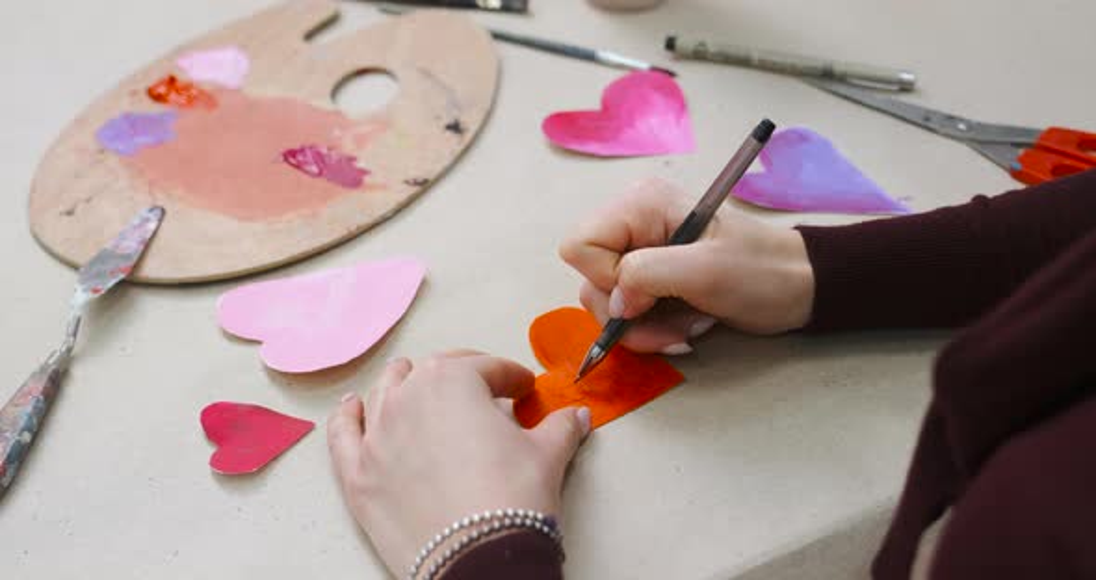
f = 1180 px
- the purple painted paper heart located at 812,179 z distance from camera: 60.0 centimetres
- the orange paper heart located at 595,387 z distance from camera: 51.5 centimetres
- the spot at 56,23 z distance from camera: 77.1 centimetres
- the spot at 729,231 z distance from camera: 51.4 centimetres
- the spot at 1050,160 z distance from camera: 59.5 centimetres
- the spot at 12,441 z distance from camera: 49.9 centimetres
